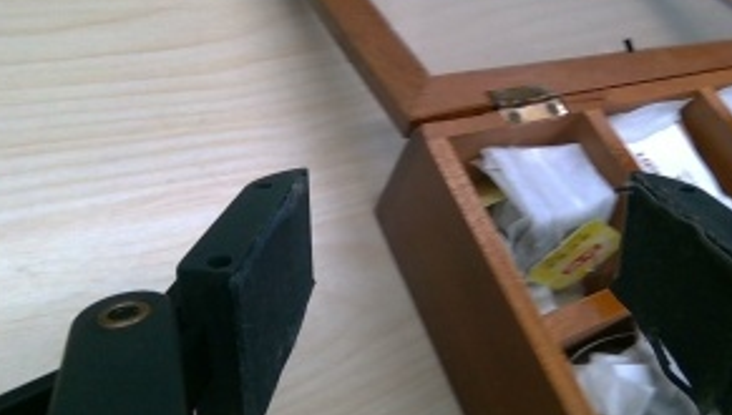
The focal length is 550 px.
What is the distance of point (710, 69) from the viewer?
0.21 meters

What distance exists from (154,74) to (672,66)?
0.20m

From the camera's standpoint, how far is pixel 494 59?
258 millimetres

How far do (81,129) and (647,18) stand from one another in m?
0.31

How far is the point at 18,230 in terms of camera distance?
0.17 meters

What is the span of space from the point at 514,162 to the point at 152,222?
11.4 cm

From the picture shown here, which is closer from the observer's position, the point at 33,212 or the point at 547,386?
the point at 547,386

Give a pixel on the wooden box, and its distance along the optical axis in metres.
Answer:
[454, 247], 0.151 metres

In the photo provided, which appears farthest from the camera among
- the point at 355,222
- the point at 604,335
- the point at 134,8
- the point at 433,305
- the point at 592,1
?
the point at 592,1

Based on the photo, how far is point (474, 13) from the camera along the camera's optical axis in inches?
10.74

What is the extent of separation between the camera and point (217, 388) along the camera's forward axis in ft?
0.24

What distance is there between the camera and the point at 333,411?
159mm

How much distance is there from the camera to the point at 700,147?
0.658 ft

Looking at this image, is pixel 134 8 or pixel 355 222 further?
pixel 134 8

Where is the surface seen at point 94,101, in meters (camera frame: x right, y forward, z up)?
(-0.092, 0.194, 0.036)

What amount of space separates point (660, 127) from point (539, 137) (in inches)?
2.53

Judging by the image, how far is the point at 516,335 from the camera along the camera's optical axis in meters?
0.13

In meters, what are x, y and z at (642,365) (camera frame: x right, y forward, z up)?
(0.073, 0.139, -0.042)
